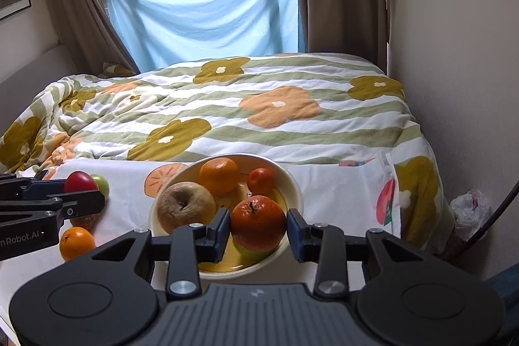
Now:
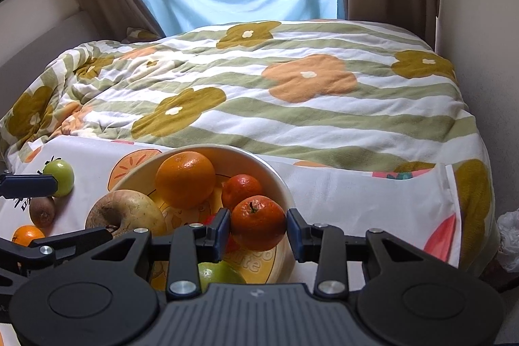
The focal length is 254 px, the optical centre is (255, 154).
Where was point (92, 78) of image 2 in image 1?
[77, 111]
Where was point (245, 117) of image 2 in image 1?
[231, 142]
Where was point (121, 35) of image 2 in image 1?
[98, 70]
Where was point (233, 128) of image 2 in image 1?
[222, 151]
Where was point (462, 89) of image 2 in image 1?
[410, 103]
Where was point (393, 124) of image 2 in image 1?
[352, 138]
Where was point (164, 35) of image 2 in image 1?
[138, 70]
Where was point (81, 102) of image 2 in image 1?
[69, 134]
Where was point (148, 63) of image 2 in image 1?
[131, 98]
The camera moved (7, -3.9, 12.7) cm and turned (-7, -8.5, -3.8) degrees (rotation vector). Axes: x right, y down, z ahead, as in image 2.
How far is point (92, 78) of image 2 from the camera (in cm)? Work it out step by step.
Same point in image 1: (77, 111)
Lens distortion: too large to triangulate
Depth by eye ≈ 104.6 cm
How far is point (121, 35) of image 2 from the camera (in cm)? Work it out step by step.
Same point in image 1: (98, 70)
Lens distortion: too large to triangulate
Depth by eye ≈ 155.6 cm
